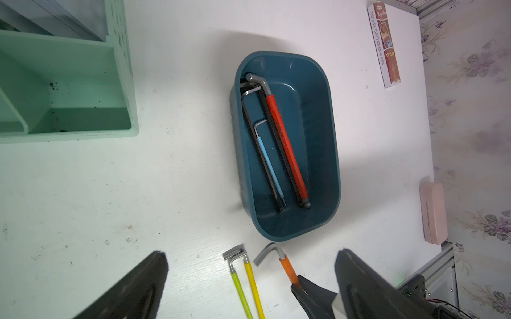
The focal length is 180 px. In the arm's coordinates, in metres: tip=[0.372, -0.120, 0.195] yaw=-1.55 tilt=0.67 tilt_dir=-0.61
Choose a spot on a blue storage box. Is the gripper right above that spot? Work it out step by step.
Blue storage box: at (314, 132)
Where the gripper would land: (198, 200)
Error right in the picture ≈ 0.201 m
Error up in the picture ≈ 0.105 m
Picture right, in the arm's axes = (cos(yaw), sin(yaw)) = (cos(-1.55), sin(-1.55)) = (0.021, -1.000)
Picture up, in the arm's axes = (-sin(yaw), cos(yaw)) = (1.000, 0.021)
Move = error right × picture right + error up × picture up = 0.201 × (0.021, -1.000) + 0.105 × (1.000, 0.021) = (0.109, -0.199) m
Goal = tip + move = (0.372, -0.120) + (0.109, -0.199) = (0.481, -0.319) m
Distance to move = √(0.109² + (-0.199)²) = 0.227 m
Lined up (within 0.02 m)? 0.227 ≥ 0.02, so no
